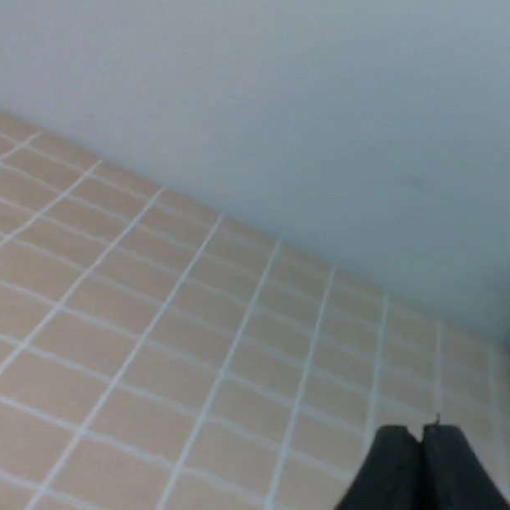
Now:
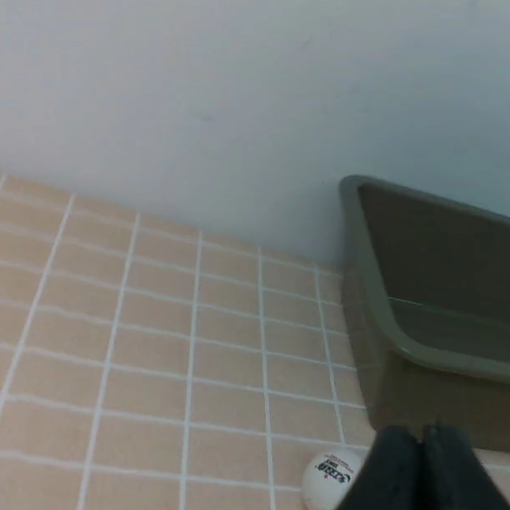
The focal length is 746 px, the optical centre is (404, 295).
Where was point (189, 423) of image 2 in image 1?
hidden
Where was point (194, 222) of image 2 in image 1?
[380, 281]
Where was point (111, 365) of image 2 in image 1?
[297, 404]
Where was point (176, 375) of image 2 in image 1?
[355, 428]
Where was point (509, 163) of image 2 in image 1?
out of view
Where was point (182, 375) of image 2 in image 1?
[360, 429]
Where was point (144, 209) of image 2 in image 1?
[337, 261]
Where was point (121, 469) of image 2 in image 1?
out of view
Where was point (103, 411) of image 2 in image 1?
[285, 449]
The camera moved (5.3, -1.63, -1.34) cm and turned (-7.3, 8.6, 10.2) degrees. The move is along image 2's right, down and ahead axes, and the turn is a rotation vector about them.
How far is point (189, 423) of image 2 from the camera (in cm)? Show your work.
Match in image 1: hidden, so can't triangulate
Estimated depth ≈ 43.1 cm
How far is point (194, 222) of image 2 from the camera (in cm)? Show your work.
Match in image 1: (380, 281)
Lens distortion: small
Corrected for the turn = (380, 281) rotated by (7.3, -8.6, -10.2) degrees = (255, 199)
Parallax in x = 255 - 194 = 61 px
Pixels from centre = 255 - 404 = -149 px
Depth = (focal length × move right - pixels from centre × move ahead) / parallax = (746 × 5.3 - (-149) × (-1.34)) / 61 = (3953.8 - 199.66) / 61 = 3754.14 / 61 = 61.5 cm
